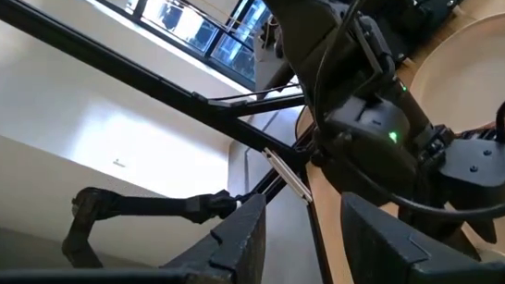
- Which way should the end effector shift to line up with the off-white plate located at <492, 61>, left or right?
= right
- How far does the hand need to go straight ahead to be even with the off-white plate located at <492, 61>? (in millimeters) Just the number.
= 338
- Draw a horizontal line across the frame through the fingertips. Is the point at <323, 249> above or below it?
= below
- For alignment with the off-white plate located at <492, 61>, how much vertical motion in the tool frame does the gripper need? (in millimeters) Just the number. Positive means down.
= -32
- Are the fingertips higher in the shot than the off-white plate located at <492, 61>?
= no
